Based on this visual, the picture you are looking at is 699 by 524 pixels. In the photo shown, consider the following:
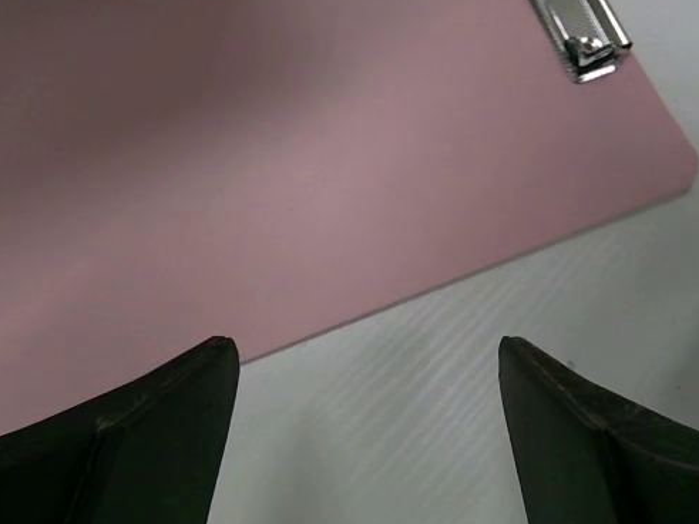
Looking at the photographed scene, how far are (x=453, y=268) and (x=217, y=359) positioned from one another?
0.110 m

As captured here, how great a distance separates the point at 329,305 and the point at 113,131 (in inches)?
4.62

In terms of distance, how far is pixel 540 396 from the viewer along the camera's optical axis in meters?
0.107

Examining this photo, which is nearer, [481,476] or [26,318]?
[481,476]

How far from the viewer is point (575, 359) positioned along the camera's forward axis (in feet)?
0.660

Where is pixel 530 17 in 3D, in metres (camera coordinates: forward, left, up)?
(0.245, -0.080, 0.108)

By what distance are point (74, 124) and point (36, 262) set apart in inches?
2.37

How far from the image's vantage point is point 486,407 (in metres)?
0.199

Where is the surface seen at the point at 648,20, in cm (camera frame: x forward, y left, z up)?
(24.2, -13.3, 10.7)

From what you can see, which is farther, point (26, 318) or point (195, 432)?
point (26, 318)

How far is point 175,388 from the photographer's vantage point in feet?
0.358

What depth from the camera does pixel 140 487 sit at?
0.094 metres

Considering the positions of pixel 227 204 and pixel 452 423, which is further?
pixel 227 204

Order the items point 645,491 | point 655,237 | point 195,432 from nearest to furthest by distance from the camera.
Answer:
point 645,491, point 195,432, point 655,237

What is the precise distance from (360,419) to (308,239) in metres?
0.072

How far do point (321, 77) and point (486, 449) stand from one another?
16.4cm

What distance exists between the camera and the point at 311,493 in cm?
19.5

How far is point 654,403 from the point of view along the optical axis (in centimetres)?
19.5

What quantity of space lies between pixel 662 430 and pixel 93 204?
8.59 inches

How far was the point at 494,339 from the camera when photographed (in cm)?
20.5

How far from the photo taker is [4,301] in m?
0.221

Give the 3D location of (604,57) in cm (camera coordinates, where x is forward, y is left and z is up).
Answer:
(23.5, -10.9, 8.8)

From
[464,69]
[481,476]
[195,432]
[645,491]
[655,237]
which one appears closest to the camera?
[645,491]
